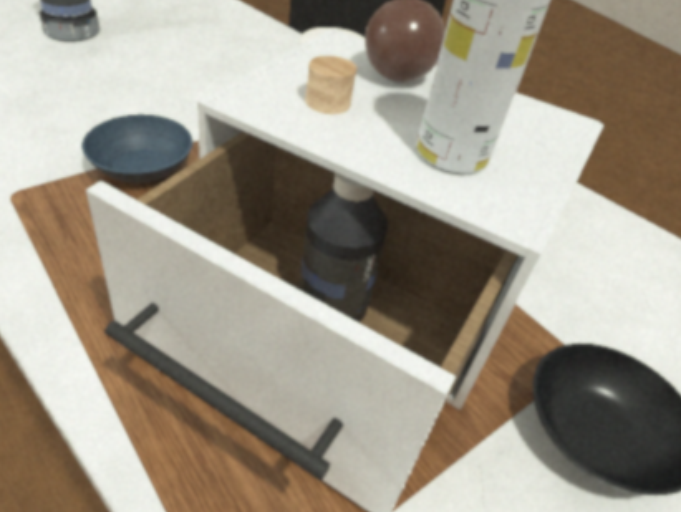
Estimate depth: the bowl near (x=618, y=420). Approximately 46.7 cm.
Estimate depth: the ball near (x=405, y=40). Approximately 42.8 cm.
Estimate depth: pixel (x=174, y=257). Approximately 32.9 cm.
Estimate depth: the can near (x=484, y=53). Approximately 32.3 cm.
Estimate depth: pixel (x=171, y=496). Approximately 37.7 cm.
